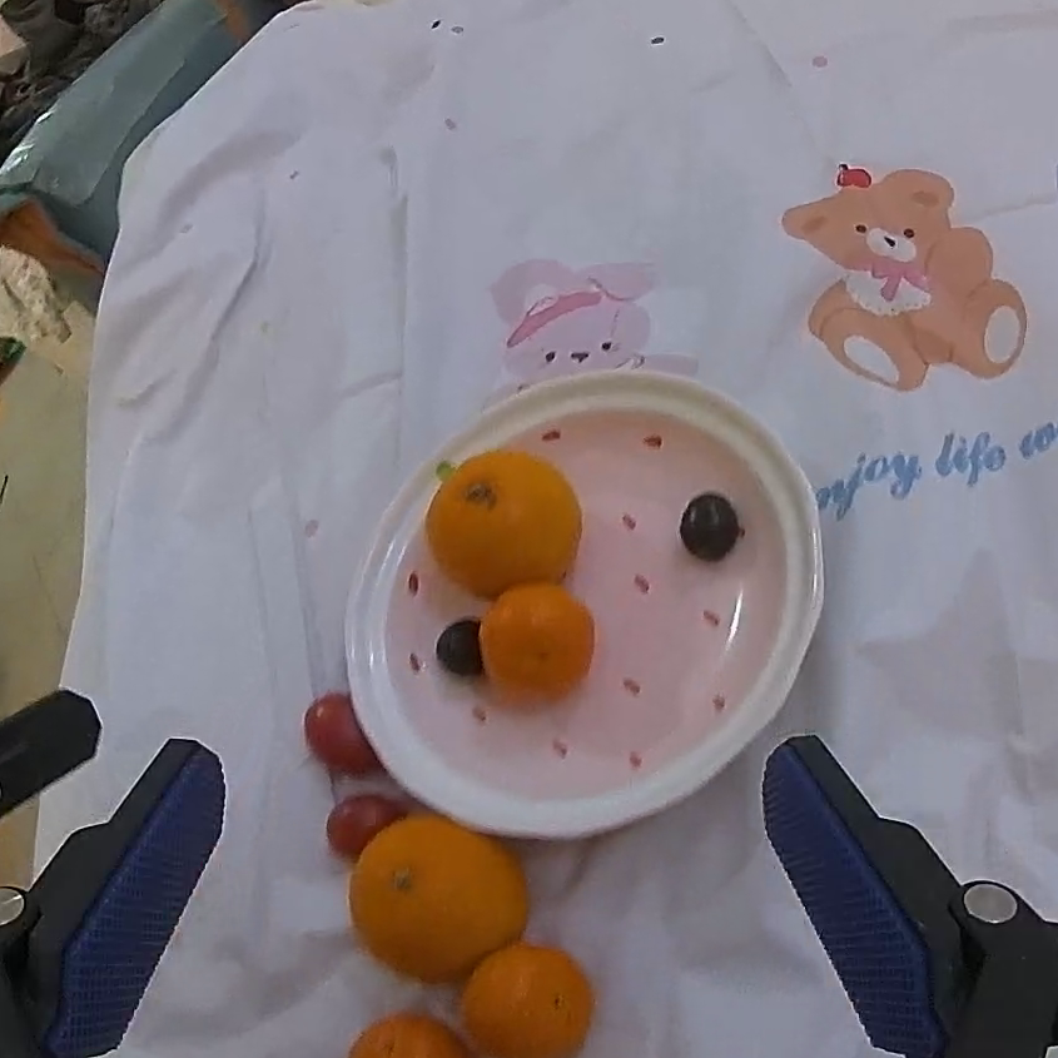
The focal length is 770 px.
Which is physically smaller: the plate at (700,647), or the small orange at (506,512)?
=> The small orange.
Moving the small orange at (506,512) toward the plate at (700,647): is that a move to the left or to the right in this view?
=> Right.
Tell me whether the plate at (700,647) needs to go down or up in the image to reach the large orange at (436,897).
=> Down.
With respect to the large orange at (436,897), is the plate at (700,647) on the right or the left as seen in the photo?
=> Right.
In the frame, which way do you look from the large orange at (436,897) to find the small orange at (506,512): down or up?
=> Up.
